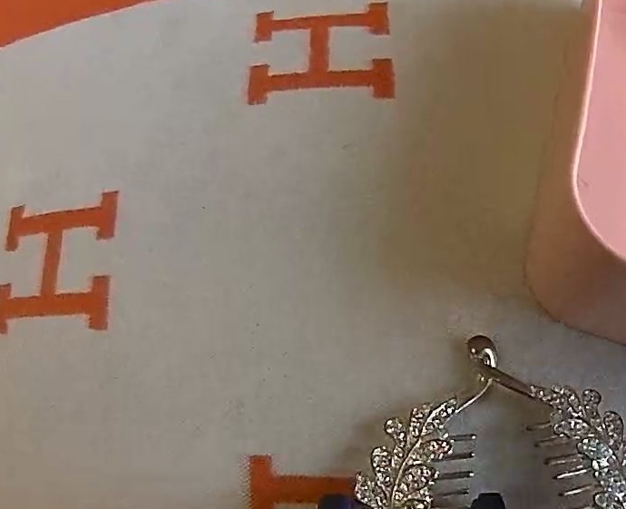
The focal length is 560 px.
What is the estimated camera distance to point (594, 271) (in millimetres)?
100

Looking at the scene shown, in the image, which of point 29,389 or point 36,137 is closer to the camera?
point 29,389

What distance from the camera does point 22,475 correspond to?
14.2 centimetres

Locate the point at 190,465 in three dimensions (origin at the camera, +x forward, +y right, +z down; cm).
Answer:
(13.5, -3.3, 5.3)

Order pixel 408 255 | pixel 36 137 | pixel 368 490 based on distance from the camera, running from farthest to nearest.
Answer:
pixel 36 137 → pixel 408 255 → pixel 368 490

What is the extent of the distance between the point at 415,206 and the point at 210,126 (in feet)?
0.23

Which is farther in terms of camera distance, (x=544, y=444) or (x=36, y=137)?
(x=36, y=137)

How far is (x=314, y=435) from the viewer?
0.13 meters

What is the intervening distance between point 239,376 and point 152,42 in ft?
0.42

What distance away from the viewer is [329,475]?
12.9 cm

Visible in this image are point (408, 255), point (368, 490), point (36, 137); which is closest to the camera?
point (368, 490)

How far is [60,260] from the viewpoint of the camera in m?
0.17

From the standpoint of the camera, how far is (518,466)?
0.12 m

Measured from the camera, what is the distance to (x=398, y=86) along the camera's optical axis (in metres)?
0.17

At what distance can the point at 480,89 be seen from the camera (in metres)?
0.16

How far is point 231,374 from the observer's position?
142 mm

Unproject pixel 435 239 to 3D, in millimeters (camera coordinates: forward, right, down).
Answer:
(147, 32, -4)

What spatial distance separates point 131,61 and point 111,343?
104 millimetres

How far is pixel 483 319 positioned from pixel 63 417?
0.12m

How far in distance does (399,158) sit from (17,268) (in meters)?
0.13

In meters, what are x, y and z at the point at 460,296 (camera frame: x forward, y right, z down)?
(0.140, 0.038, 0.010)

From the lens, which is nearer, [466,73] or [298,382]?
[298,382]

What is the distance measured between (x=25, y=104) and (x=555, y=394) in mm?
210
